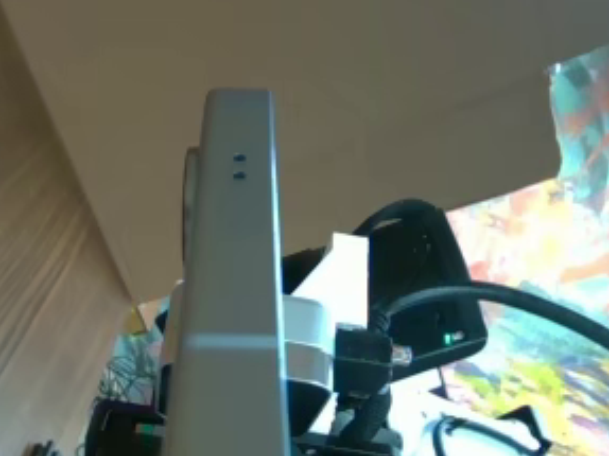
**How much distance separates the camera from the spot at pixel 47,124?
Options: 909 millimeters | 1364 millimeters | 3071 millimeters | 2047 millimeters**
909 millimeters

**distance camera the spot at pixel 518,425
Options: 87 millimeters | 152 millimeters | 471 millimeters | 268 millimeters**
471 millimeters

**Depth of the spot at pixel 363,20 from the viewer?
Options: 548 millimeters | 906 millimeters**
906 millimeters

